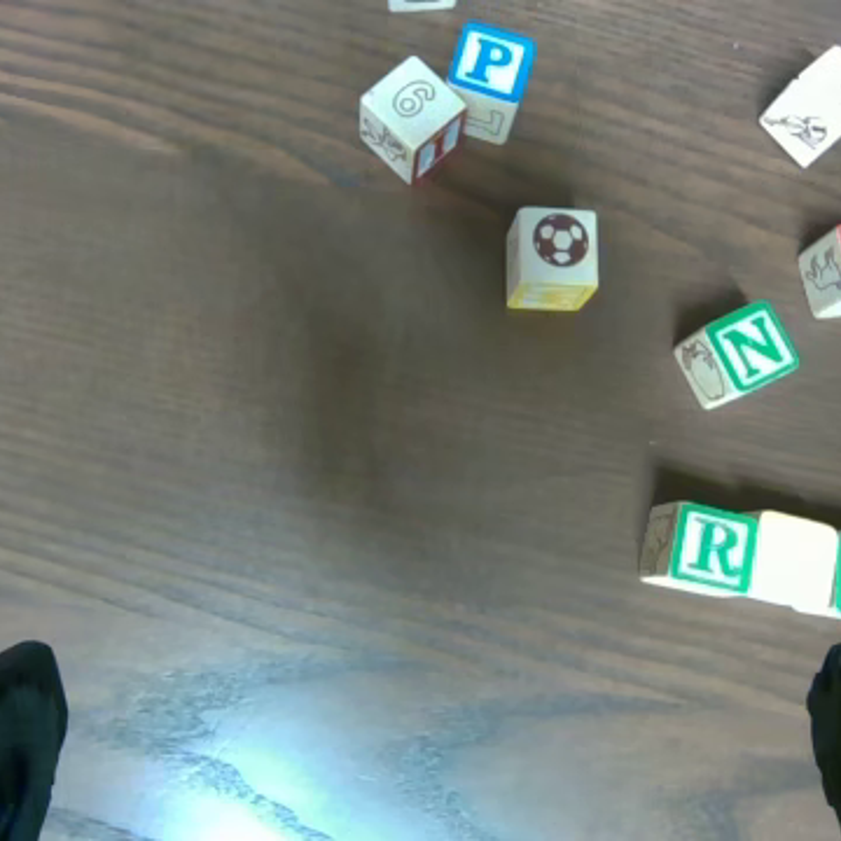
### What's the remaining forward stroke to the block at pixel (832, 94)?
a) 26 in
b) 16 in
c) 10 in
c) 10 in

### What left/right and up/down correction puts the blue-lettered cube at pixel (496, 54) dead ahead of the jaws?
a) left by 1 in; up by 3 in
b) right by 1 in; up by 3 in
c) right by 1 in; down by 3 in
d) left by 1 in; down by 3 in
b) right by 1 in; up by 3 in

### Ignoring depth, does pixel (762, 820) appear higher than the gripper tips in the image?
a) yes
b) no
b) no

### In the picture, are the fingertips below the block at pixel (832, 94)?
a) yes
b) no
a) yes

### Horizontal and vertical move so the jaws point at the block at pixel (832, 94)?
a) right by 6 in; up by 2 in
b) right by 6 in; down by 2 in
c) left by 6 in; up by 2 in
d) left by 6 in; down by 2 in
a) right by 6 in; up by 2 in

